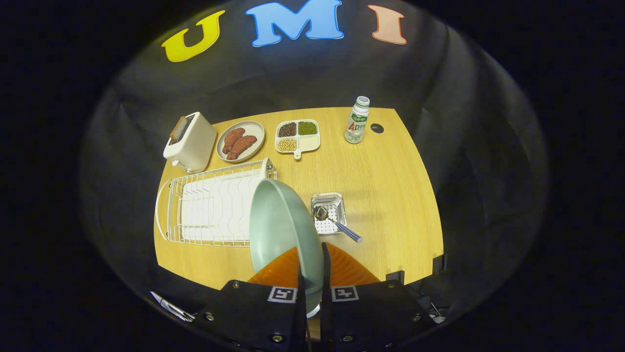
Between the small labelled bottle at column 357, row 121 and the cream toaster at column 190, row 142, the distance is 53.0cm.
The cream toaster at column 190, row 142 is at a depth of 39.0cm.
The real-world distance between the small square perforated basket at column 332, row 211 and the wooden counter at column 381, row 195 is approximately 15.4cm.
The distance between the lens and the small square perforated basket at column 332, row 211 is 39.7cm.
